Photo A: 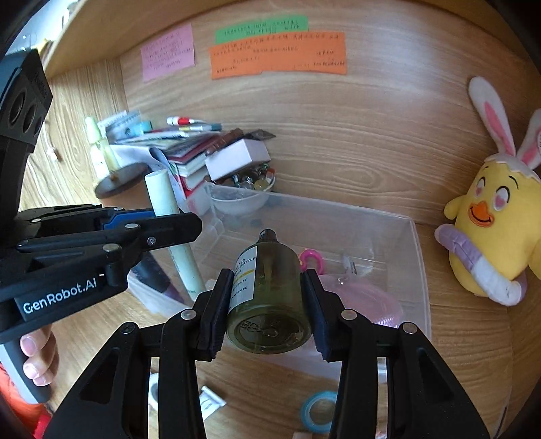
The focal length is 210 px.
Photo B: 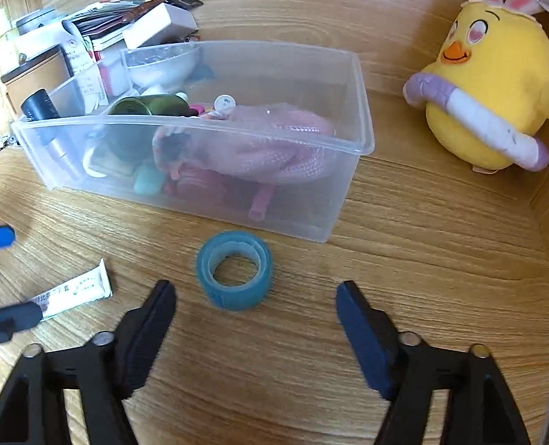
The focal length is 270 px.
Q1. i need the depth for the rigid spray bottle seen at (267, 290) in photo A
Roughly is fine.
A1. Looks like 86mm.

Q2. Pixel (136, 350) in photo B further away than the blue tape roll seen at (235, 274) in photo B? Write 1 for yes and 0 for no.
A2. 0

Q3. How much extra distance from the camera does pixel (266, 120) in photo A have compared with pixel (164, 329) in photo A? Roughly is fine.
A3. My estimate is 227mm.

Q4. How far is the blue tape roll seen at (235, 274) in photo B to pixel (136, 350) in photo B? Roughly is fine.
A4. roughly 80mm

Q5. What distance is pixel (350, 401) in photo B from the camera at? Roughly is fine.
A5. I'd say 102mm.

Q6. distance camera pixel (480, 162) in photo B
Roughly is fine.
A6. That's 185mm.

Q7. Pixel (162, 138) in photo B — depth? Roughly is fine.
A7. Estimated at 118mm.

